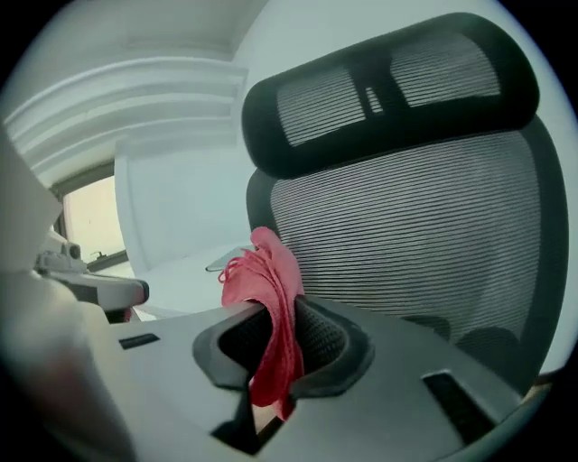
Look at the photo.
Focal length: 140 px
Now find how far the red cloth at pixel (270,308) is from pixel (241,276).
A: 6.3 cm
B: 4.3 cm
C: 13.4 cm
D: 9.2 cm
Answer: B
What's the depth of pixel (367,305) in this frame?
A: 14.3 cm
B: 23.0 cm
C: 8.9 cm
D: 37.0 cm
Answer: A
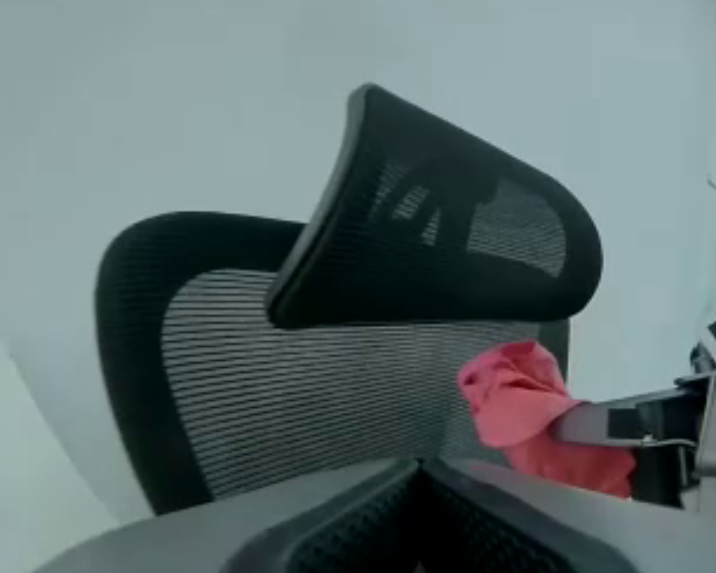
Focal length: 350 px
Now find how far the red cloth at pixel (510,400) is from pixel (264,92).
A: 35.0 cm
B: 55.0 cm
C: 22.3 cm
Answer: B
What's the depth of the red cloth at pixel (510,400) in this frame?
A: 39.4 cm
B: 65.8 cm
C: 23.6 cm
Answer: C
